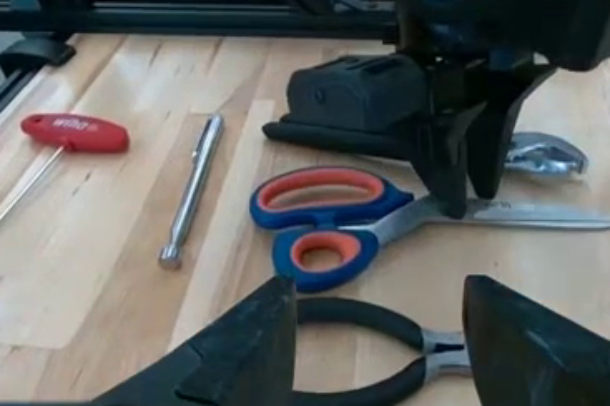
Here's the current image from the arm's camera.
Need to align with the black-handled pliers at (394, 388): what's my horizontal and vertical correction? Right by 0.6 inches and down by 3.8 inches
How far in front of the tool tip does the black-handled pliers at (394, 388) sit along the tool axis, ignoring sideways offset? 3.4 inches
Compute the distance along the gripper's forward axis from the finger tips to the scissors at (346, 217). 6.9 inches
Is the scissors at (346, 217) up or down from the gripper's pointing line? Down
